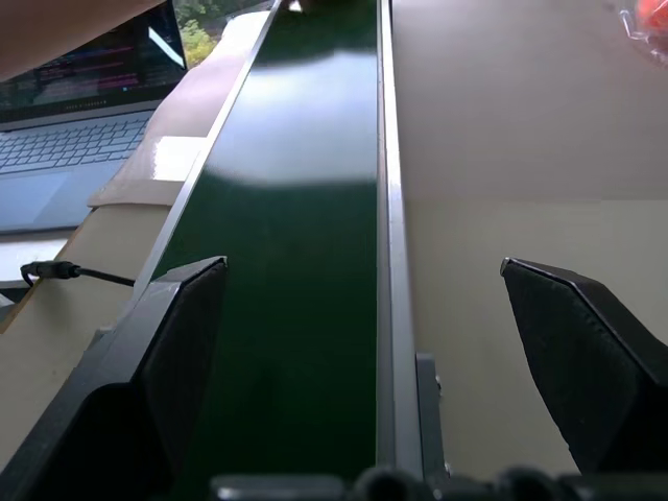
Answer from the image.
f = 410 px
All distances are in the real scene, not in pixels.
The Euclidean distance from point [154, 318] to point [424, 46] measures 0.379 metres.
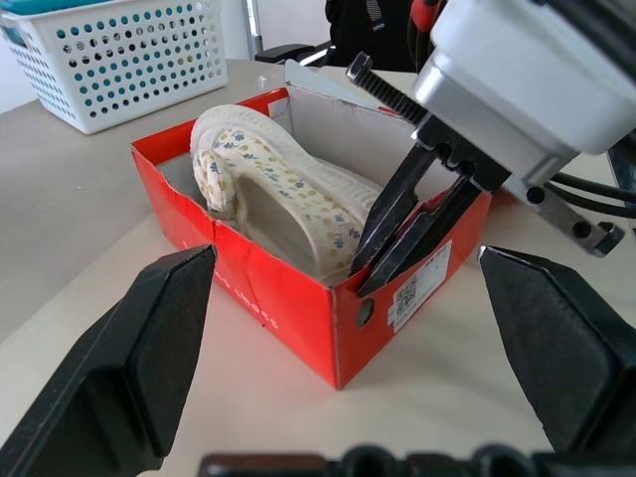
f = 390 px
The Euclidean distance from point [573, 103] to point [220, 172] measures 0.199 metres.
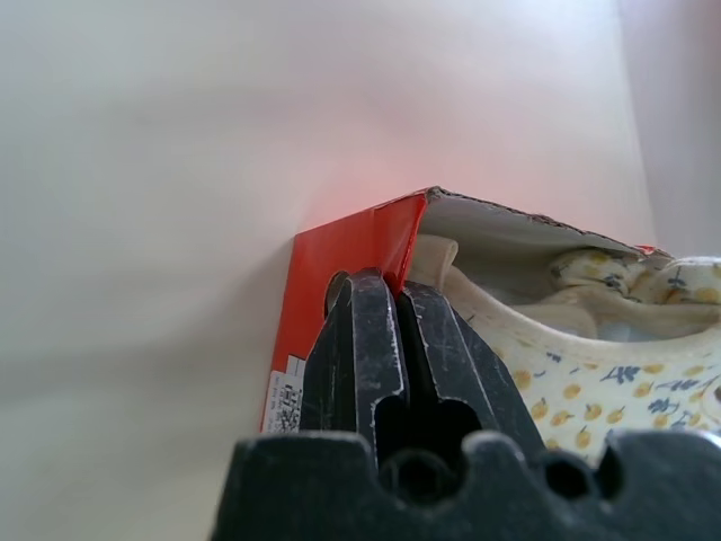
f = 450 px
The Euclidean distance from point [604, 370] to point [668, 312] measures 0.032 metres.
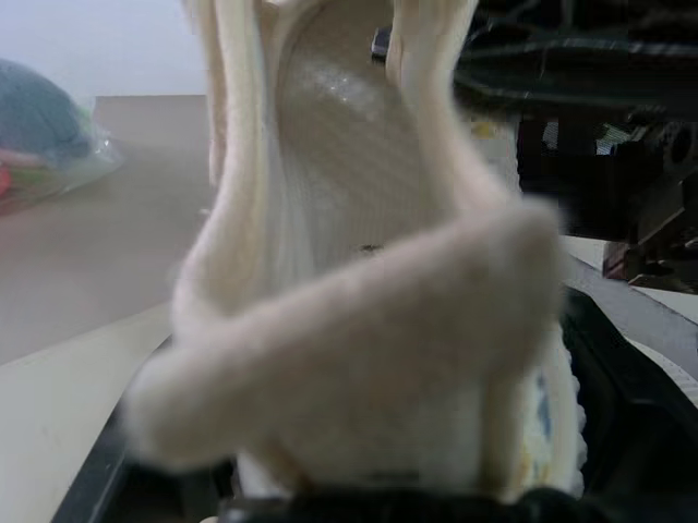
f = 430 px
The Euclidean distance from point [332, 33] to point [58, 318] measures 0.251 metres.
